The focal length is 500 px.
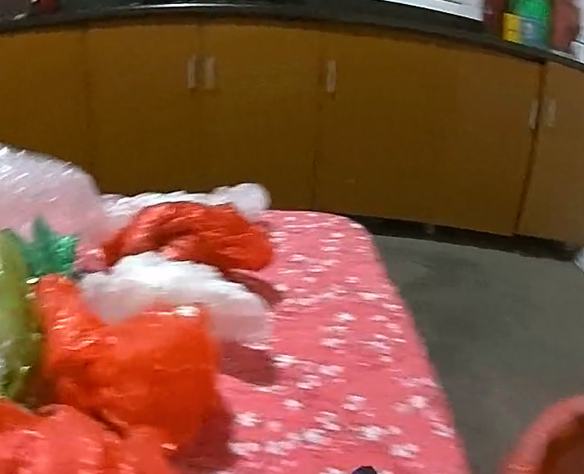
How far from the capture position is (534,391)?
1108 mm

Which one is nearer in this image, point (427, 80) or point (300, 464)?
point (300, 464)

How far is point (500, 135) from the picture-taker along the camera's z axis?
1.660 meters

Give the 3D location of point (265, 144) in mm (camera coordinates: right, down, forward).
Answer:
(-80, -306, 1651)

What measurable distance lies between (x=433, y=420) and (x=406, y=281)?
1.299m

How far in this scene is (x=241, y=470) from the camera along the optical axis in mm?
211

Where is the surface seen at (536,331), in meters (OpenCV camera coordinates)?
(0.743, 0.234, 1.360)

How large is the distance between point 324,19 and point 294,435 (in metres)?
1.494

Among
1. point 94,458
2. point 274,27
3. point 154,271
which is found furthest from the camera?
point 274,27

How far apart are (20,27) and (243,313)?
1.624 meters

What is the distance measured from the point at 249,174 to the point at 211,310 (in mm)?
1453

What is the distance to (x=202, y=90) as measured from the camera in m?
1.566

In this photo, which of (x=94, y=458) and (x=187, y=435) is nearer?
(x=94, y=458)

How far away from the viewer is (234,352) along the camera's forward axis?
294 mm

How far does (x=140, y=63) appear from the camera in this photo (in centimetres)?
151.1

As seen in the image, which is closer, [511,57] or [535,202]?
[511,57]

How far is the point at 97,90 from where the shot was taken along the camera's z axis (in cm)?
153.5

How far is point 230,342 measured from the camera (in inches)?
11.92

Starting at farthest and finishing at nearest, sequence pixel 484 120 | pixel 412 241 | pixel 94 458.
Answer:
pixel 412 241 > pixel 484 120 > pixel 94 458

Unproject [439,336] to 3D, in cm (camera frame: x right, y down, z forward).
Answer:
(39.7, 24.1, 126.9)

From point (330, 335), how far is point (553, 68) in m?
1.698

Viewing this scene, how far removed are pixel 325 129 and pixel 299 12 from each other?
39.3 centimetres

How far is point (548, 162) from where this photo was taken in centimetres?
169.8
